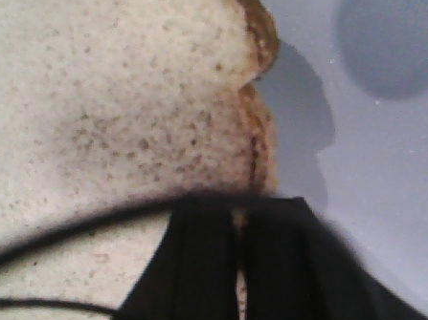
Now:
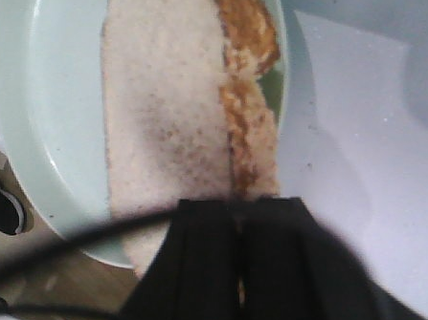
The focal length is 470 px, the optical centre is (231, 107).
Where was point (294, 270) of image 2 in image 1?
on the gripper
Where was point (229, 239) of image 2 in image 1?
on the gripper
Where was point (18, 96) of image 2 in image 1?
out of view
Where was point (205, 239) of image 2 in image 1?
on the gripper
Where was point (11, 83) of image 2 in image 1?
out of view
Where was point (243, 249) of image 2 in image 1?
on the gripper
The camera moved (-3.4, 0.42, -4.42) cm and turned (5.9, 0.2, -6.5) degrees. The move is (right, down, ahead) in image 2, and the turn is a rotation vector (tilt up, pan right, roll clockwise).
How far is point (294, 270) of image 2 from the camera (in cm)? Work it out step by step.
Match in image 1: it moves with the camera, so can't triangulate
Depth by eye ~ 8.8 cm
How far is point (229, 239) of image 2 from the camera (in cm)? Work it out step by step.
Match in image 1: it moves with the camera, so can't triangulate
Depth by eye ~ 9.8 cm
